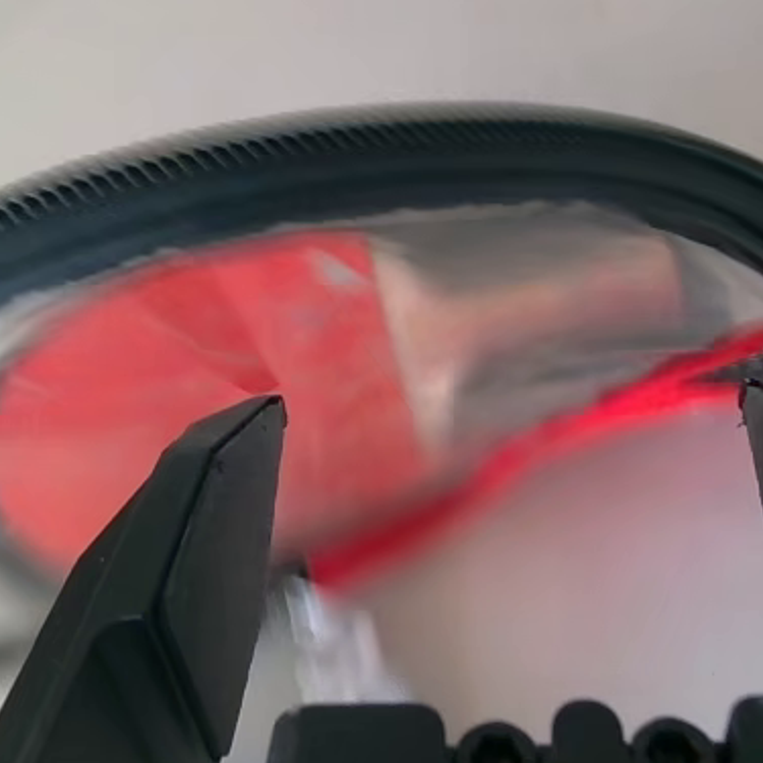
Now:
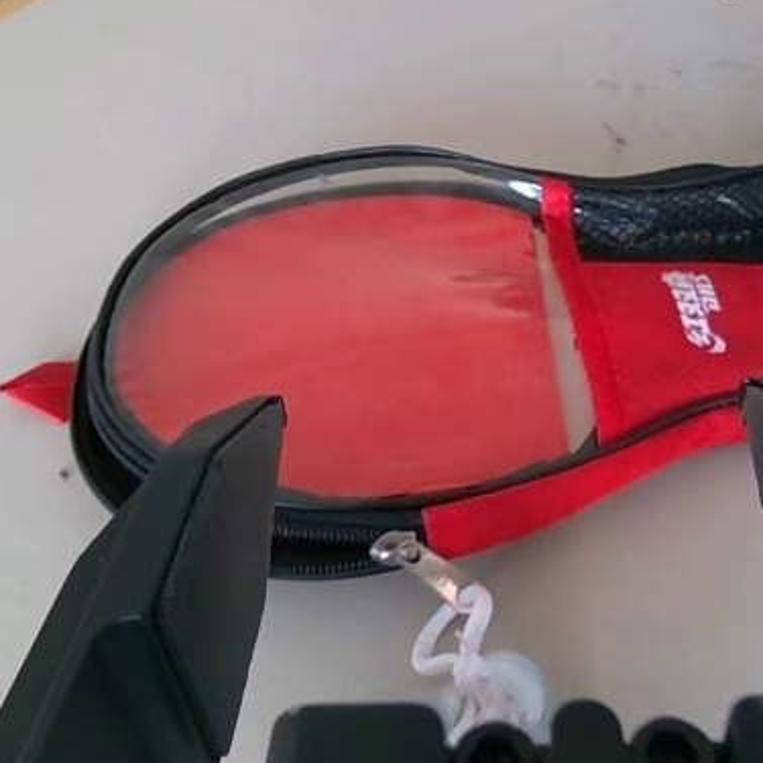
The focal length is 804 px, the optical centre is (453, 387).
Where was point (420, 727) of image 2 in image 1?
on the gripper
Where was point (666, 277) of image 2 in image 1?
moved
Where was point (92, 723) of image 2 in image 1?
on the gripper
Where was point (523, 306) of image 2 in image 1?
moved
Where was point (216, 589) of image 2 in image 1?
on the gripper
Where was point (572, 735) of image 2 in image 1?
on the gripper
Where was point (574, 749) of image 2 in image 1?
on the gripper
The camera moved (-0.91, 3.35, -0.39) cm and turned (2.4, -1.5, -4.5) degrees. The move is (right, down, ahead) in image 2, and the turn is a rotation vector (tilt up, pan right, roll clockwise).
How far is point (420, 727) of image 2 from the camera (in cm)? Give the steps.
Match in image 1: it moves with the camera, so can't triangulate
Estimated depth ≈ 6.3 cm
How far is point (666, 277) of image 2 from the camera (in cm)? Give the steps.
Match in image 1: it moved, so can't triangulate
Estimated depth ≈ 27.5 cm
